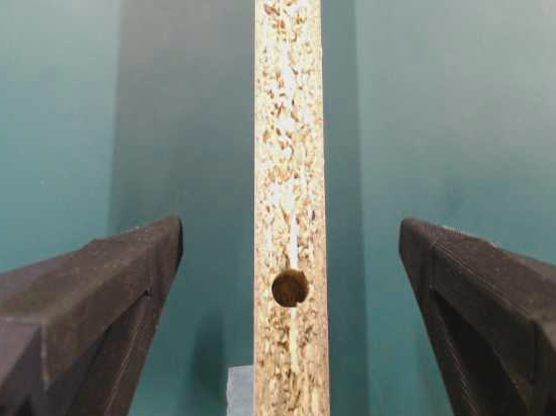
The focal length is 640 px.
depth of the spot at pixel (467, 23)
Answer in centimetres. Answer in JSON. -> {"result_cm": 20.7}
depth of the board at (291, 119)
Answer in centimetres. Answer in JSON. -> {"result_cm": 13.9}
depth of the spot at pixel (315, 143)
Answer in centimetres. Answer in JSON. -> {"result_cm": 13.8}
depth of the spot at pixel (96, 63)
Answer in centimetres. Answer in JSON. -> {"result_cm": 19.6}
